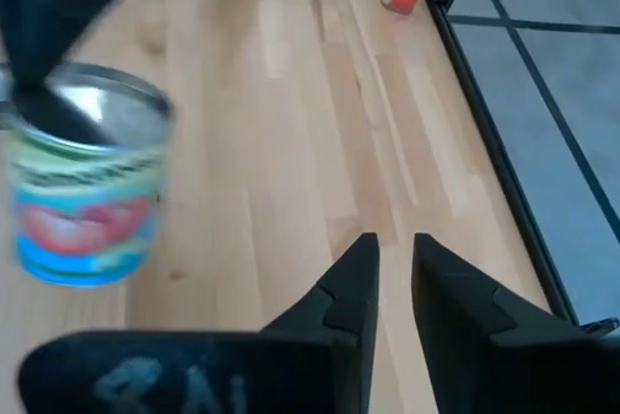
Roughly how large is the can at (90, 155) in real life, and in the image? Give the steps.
Real size ≈ 11.4 cm
Opposite edges: (84, 64), (100, 284)
Size in the image = √((100 − 84)² + (284 − 64)²) = 221 px
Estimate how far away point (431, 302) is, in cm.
8.6
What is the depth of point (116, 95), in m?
0.20
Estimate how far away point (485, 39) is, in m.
2.17
